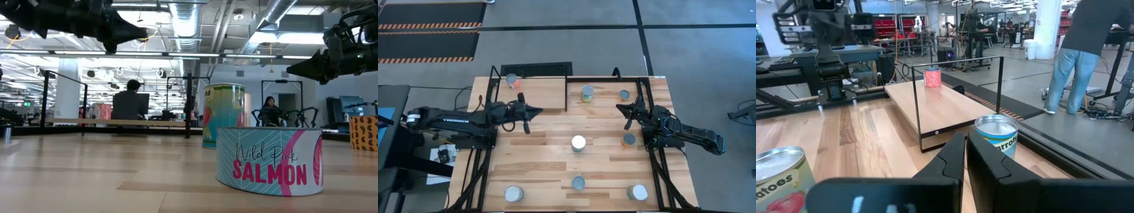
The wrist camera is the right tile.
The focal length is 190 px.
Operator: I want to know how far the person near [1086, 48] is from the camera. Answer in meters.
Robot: Around 1.968m.
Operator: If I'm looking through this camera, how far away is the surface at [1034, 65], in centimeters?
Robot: Around 462.4cm.
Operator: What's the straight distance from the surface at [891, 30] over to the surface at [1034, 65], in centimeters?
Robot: Around 346.9cm.
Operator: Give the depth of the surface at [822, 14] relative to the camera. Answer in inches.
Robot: Around 15.2in.
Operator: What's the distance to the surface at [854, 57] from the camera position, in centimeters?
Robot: Around 119.0cm.
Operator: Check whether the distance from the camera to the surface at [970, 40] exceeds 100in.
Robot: Yes.
